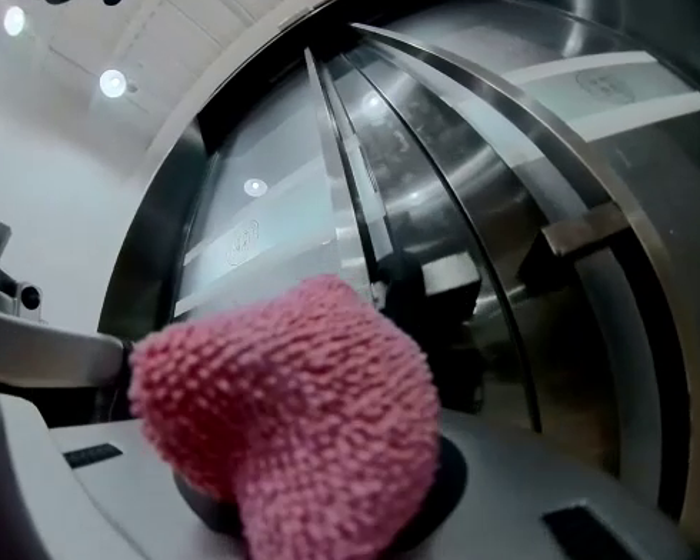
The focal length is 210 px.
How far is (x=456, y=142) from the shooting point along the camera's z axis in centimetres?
28.1

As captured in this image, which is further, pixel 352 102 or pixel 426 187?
pixel 352 102

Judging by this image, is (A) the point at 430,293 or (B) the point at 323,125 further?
(B) the point at 323,125

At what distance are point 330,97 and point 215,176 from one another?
0.633 meters

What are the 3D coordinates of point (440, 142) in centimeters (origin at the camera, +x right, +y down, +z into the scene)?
(14.6, -21.3, 29.4)

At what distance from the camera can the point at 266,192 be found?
51.5cm

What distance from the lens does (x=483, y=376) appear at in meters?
0.186

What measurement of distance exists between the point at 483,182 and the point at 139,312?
969 millimetres

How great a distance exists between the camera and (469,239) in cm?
23.3

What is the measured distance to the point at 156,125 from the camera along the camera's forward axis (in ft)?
9.301

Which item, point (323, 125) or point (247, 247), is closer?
point (323, 125)

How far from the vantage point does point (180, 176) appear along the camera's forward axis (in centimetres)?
82.0

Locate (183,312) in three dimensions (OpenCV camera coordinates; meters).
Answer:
(-0.511, 0.102, 0.551)

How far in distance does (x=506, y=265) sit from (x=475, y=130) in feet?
0.739

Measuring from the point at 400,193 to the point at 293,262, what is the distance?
21.2cm

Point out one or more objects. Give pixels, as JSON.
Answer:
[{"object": "pink cloth", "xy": [299, 415]}]

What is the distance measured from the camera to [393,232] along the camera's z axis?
11.30 inches

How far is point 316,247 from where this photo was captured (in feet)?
1.170
